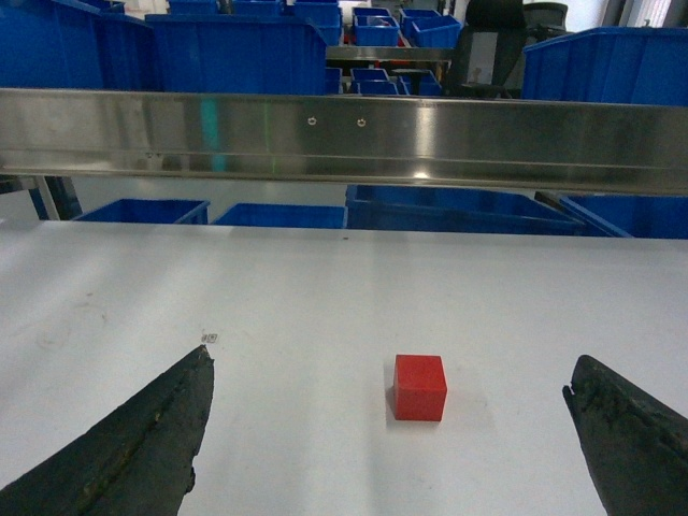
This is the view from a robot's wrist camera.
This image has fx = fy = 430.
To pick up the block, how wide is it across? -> 4 cm
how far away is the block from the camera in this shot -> 31 cm
